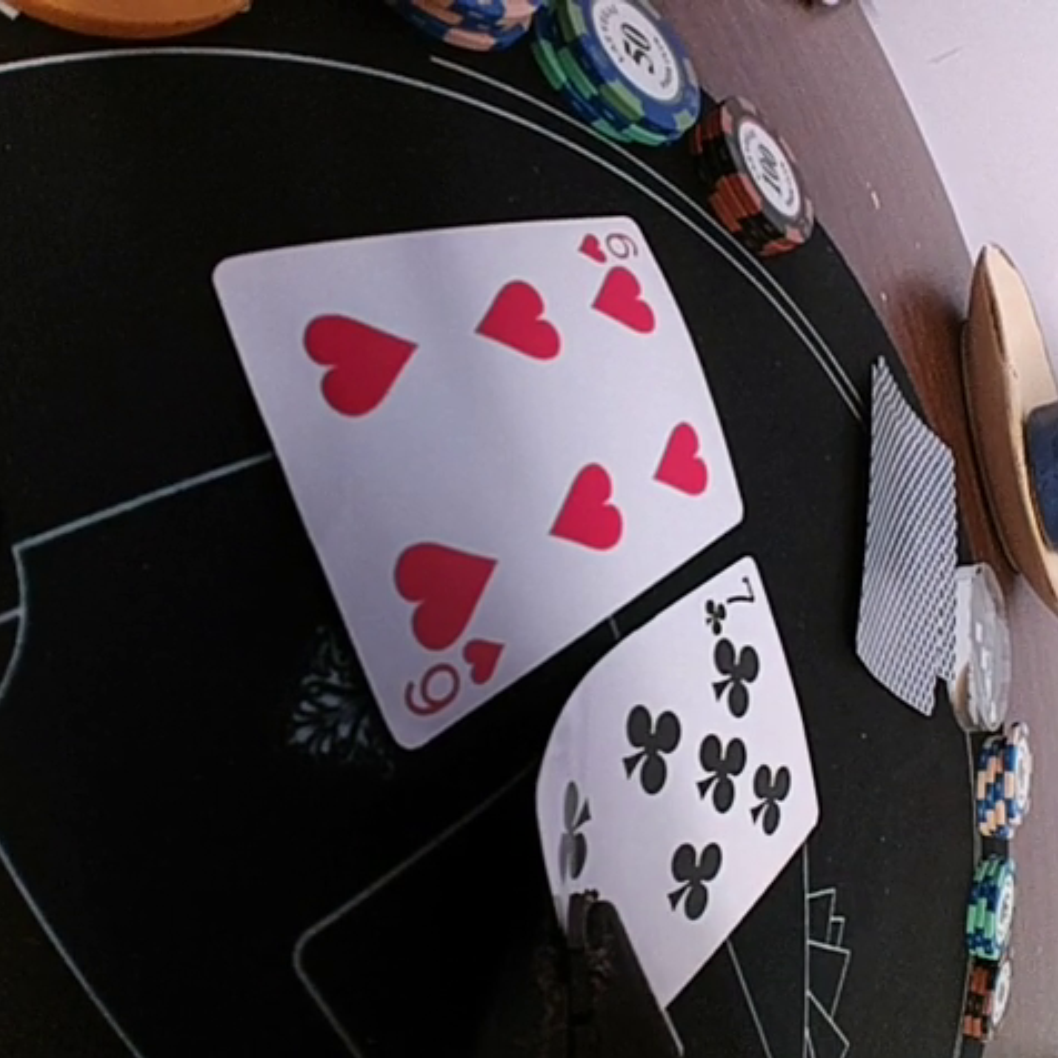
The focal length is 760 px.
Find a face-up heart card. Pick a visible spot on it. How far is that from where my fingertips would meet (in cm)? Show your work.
Where the fingertips would meet: at (570, 930), depth ≈ 9.2 cm
Face-up heart card: at (485, 394), depth ≈ 10.2 cm
Forward = object depth − fingertip depth = 10.2 − 9.2 = 1.0 cm
Right of the fingertips ≈ -1.2 cm
Down from the fingertips ≈ -7.3 cm
Straight-line distance = √(forward² + right² + down²) = √(1.0² + (-1.2)² + (-7.3)²) = 7.5 cm
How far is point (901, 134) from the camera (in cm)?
33.3
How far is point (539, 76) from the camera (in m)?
0.12
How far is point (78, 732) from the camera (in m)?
0.06
